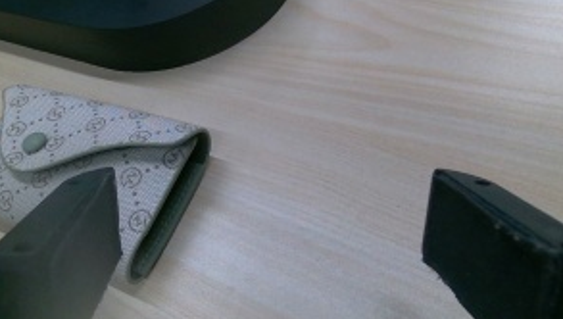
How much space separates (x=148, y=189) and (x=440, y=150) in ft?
0.367

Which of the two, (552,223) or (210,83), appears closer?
(552,223)

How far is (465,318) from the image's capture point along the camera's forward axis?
135 mm

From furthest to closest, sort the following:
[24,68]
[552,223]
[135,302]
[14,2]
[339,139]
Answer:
1. [14,2]
2. [24,68]
3. [339,139]
4. [135,302]
5. [552,223]

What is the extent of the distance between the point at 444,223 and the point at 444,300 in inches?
2.25

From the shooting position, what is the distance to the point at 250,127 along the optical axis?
7.32 inches

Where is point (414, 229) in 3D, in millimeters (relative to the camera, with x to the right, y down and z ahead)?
(46, 25, 152)

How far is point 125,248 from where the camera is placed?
5.52 inches

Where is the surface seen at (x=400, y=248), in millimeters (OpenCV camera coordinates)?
(41, 31, 149)

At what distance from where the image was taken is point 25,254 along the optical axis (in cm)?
6.1

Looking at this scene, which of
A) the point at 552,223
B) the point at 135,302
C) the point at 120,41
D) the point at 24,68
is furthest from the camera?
the point at 24,68

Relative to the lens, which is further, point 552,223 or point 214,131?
point 214,131

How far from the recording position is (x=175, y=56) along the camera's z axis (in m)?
0.208

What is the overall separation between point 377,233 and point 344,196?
0.060ft

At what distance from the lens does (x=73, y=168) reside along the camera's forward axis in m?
0.155

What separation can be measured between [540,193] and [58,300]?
0.506 ft

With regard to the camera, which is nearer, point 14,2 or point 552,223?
point 552,223

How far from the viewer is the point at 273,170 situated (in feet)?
0.566

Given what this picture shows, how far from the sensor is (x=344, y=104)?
186mm

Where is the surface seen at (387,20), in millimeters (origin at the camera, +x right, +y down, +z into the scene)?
(51, -68, 211)

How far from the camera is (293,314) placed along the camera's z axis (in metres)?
0.141

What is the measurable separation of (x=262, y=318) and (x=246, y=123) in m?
0.084
